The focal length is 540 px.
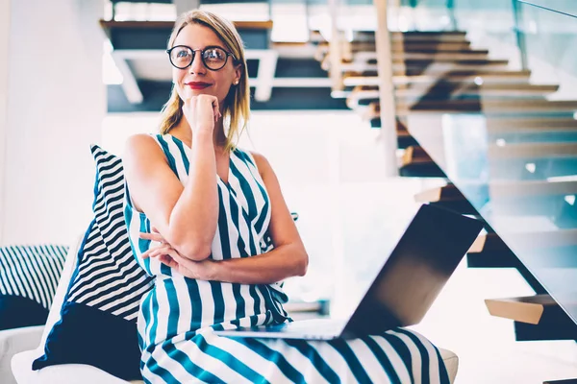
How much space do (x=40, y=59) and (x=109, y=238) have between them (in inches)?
108

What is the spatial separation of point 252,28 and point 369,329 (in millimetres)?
4580

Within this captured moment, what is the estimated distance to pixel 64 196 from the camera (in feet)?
12.8

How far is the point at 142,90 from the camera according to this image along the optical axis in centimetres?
631

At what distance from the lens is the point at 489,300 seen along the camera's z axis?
97.3 inches

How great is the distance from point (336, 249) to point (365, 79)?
3.36 m

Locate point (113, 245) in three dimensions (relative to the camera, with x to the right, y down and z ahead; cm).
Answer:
(-47, 14, 144)

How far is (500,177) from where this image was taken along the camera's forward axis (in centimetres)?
251

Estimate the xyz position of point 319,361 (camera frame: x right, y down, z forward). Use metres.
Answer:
(0.05, 0.29, 0.91)

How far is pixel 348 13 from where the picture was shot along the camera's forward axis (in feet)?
17.7

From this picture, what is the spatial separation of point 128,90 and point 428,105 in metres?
3.82

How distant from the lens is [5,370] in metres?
1.91

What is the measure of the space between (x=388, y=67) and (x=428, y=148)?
79 centimetres

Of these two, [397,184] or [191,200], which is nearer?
[191,200]

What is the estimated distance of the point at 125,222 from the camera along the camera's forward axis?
141 centimetres

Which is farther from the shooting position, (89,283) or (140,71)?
(140,71)

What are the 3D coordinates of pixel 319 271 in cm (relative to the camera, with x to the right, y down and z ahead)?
(43, 108, 736)

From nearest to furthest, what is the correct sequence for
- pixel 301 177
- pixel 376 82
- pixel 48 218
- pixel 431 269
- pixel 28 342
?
pixel 431 269 → pixel 28 342 → pixel 48 218 → pixel 376 82 → pixel 301 177

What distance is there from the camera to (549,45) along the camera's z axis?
2.30 m

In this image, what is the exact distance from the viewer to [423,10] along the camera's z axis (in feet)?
13.2

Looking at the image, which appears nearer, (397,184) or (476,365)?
(476,365)

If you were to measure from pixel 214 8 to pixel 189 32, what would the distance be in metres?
5.67

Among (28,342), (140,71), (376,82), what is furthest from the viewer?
(140,71)
